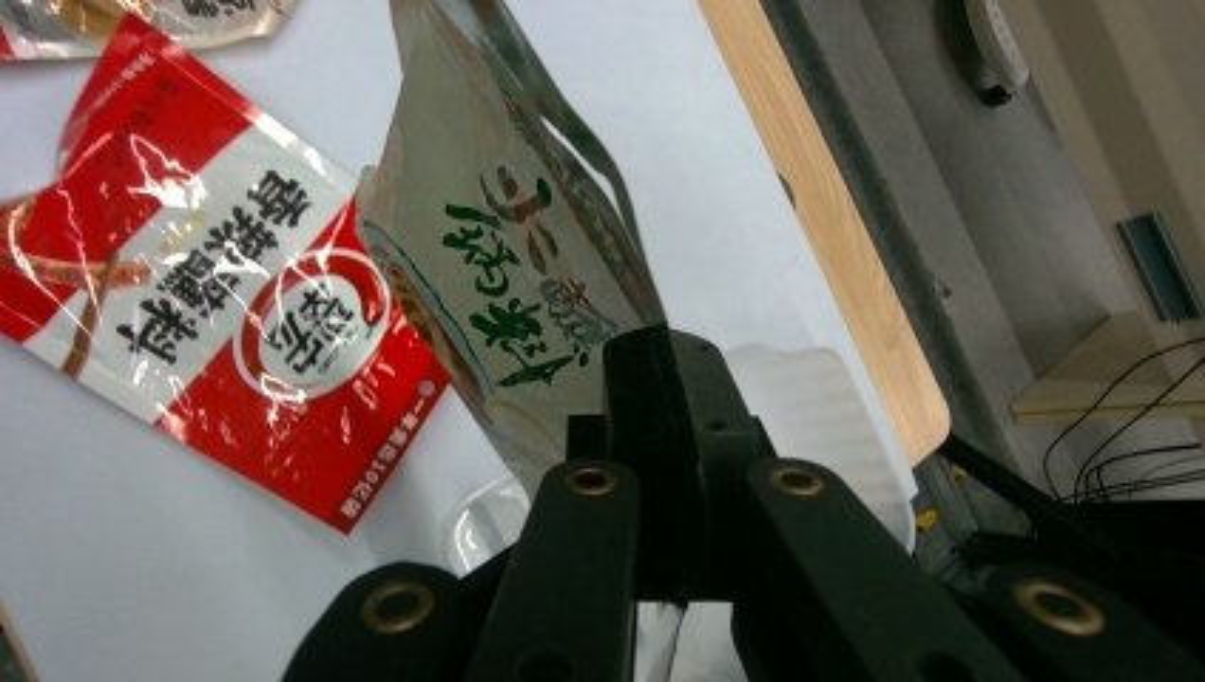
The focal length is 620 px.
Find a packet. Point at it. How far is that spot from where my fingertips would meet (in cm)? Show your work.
Where the fingertips would meet: pixel (650, 376), depth ≈ 11.2 cm
Packet: pixel (194, 291), depth ≈ 29.2 cm
Forward = object depth − fingertip depth = 29.2 − 11.2 = 18.0 cm
Right of the fingertips ≈ -20.2 cm
Down from the fingertips ≈ -3.0 cm
Straight-line distance = √(forward² + right² + down²) = √(18.0² + (-20.2)² + (-3.0)²) = 27.2 cm
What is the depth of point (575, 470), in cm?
7.1
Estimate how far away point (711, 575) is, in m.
0.077
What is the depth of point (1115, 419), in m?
1.266
